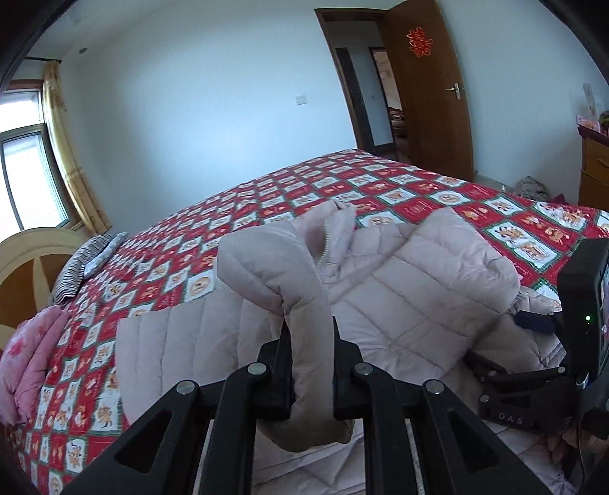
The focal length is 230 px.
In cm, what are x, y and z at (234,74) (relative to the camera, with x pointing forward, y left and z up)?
(154.4, 66.3, 170.9)

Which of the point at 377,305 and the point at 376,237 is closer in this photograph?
the point at 377,305

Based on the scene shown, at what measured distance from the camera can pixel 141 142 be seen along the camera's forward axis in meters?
1.59

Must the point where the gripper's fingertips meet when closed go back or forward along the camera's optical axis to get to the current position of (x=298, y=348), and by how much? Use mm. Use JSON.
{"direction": "back", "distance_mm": 46}

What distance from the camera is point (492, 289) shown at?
0.20 meters

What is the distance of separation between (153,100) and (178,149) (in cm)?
60.5

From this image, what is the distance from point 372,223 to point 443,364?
1.107 feet

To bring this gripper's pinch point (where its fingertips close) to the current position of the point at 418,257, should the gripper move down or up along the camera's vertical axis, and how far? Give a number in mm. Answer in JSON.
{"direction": "up", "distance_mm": 41}

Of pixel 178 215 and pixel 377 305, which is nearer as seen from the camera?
pixel 377 305

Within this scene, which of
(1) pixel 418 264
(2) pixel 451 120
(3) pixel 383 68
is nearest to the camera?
(1) pixel 418 264

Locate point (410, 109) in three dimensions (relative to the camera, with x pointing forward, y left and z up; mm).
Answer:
(2071, -1180, 1742)

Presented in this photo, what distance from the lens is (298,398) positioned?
0.07 metres

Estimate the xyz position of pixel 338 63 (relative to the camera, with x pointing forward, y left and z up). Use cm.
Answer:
(166.9, -31.2, 196.1)

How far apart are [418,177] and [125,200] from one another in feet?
8.24

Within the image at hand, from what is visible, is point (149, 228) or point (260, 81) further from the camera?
point (260, 81)

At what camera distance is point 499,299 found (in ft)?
0.61

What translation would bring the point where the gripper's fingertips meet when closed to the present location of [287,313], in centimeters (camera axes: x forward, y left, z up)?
(-3.5, 0.8, 1.4)

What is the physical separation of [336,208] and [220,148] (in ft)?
6.46

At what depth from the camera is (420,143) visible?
225.3 centimetres

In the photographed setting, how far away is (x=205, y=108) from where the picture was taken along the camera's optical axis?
1645 mm

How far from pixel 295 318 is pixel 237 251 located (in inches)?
1.69

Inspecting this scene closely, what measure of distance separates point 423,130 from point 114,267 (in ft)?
9.62

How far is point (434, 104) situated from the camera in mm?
1680

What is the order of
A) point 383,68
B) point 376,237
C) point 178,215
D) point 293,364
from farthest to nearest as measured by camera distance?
point 383,68 → point 178,215 → point 376,237 → point 293,364

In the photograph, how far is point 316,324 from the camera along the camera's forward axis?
0.09 meters

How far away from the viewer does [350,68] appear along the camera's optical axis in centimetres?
293.6

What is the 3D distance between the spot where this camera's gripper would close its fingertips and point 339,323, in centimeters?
12.9
